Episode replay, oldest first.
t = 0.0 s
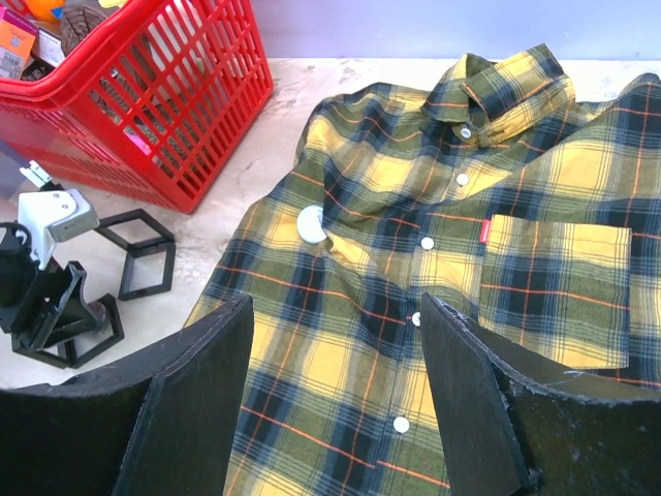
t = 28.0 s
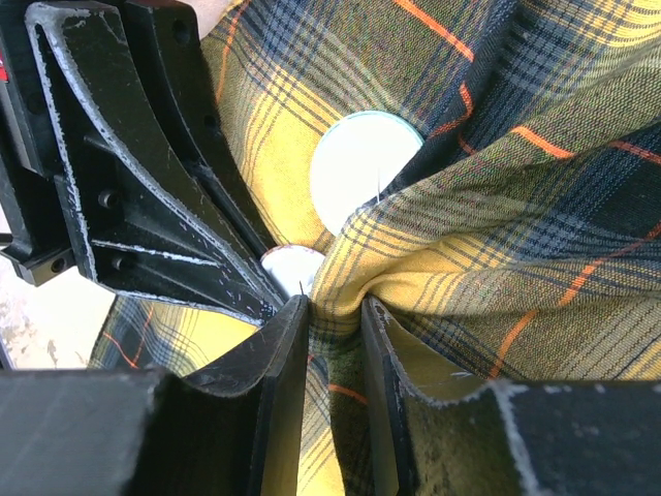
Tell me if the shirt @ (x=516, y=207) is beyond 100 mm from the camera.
yes

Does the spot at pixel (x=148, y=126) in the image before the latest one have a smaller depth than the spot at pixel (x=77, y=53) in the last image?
no

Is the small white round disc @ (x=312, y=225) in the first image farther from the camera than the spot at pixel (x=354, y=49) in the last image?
yes

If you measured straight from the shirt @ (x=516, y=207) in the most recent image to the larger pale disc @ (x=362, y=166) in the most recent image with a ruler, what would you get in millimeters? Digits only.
54

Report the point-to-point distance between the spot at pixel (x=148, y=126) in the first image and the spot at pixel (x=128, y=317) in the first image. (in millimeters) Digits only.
229

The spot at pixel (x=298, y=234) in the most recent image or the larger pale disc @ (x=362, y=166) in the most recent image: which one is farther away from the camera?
spot at pixel (x=298, y=234) in the most recent image

